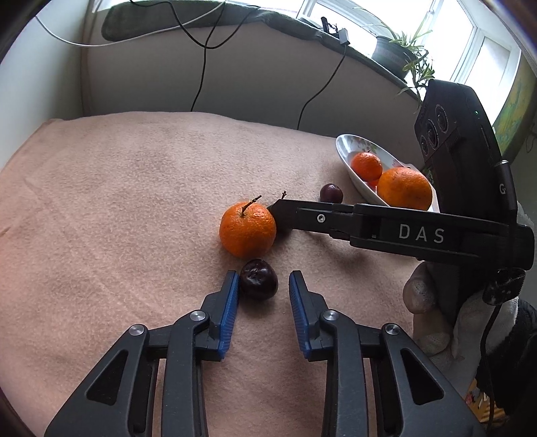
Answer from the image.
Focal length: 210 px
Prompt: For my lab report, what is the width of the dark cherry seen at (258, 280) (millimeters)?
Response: Approx. 22 mm

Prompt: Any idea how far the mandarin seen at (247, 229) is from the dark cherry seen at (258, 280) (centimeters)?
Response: Approx. 3.0 cm

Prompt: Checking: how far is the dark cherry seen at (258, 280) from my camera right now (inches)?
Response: Approx. 4.4 in

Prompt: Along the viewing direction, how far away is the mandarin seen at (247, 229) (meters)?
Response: Approx. 0.121 m

